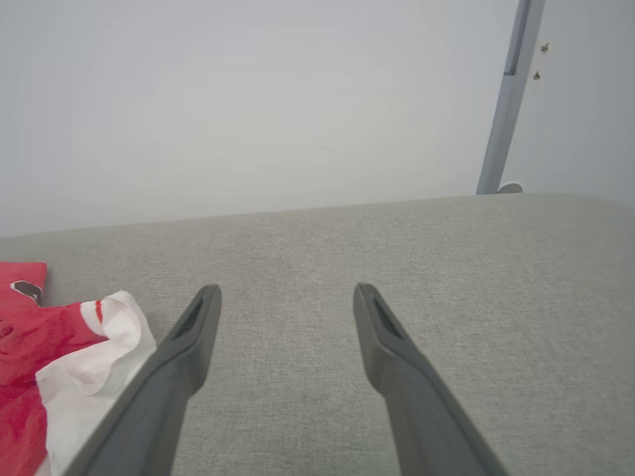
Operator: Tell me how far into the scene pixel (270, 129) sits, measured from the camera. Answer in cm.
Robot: 51.8 cm
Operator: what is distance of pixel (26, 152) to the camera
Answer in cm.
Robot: 50.2 cm
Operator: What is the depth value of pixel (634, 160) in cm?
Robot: 66.0 cm
